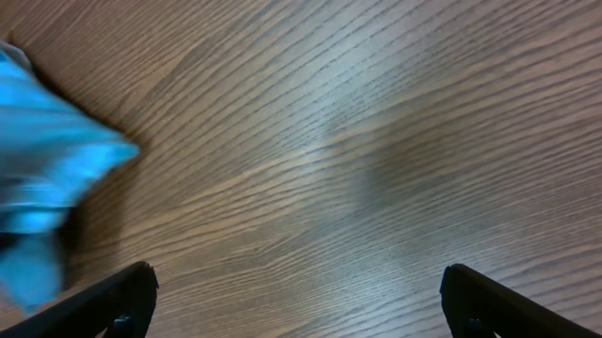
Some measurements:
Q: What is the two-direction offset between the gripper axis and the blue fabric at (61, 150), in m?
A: Shift 0.23 meters to the left and 0.04 meters down.
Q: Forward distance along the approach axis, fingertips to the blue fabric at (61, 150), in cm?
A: I'd say 20 centimeters.
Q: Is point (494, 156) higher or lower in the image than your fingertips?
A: Point (494, 156) is higher in the image.
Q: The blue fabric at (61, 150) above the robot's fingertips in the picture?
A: Yes.
